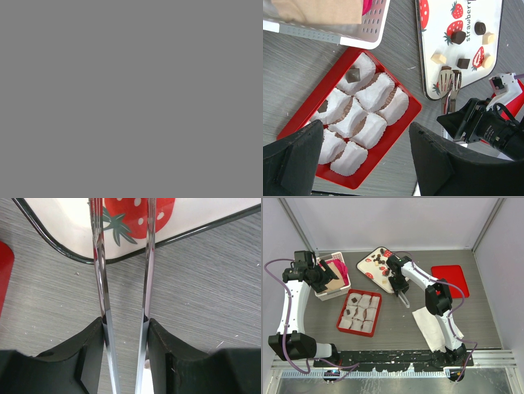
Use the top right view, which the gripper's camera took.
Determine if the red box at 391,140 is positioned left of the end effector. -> Nope.
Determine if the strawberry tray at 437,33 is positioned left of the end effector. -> Nope.
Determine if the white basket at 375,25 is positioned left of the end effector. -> Nope.
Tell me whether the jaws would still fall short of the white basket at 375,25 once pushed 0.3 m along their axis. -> Nope.
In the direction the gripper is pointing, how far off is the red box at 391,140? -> ~116 mm.
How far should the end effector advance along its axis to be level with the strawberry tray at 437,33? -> ~312 mm.
